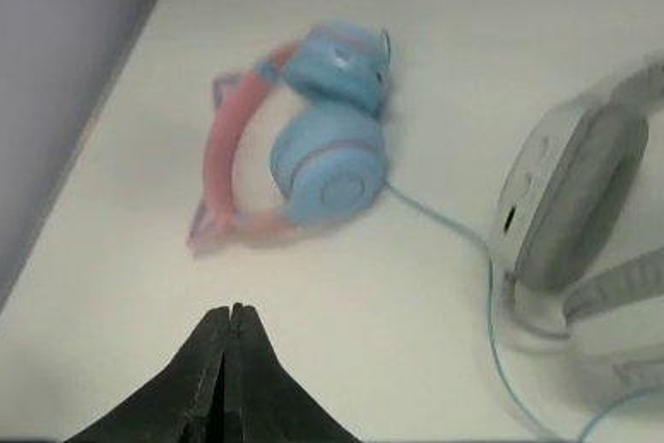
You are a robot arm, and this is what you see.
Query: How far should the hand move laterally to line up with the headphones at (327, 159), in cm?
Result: For the headphones at (327, 159): 5.6 centimetres right.
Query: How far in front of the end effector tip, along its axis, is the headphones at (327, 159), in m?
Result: Approx. 0.259 metres.
